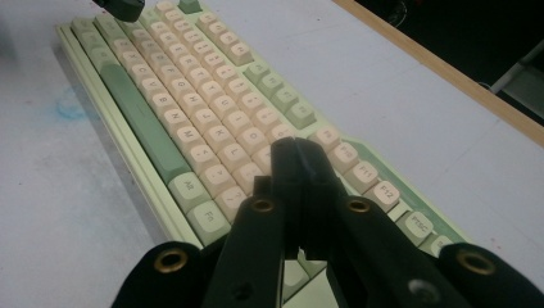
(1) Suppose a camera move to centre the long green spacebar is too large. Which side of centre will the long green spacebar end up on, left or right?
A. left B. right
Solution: B
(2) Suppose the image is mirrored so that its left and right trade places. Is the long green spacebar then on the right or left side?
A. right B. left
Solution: A
